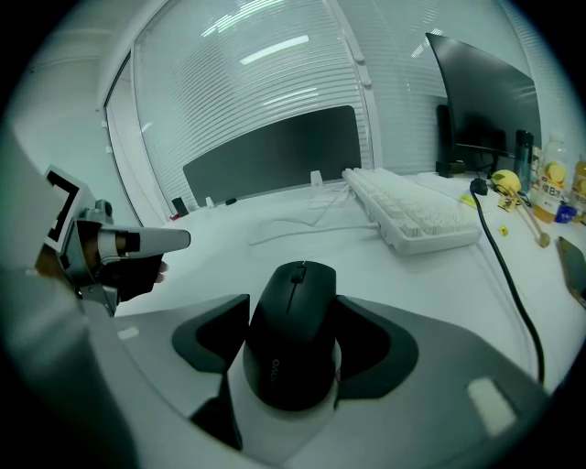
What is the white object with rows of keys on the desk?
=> It is a computer keyboard.
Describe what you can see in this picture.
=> A gripper holds a black computer mouse over a white desk with a white keyboard, monitors, a drink bottle and other small items, and another gripper is visible on the left.
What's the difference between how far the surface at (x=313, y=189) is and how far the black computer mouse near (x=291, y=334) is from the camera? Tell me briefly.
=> Just about 38.8 cm.
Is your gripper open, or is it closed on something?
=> It is closed around a black computer mouse.
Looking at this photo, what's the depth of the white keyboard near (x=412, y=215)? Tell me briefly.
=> About 13.4 cm.
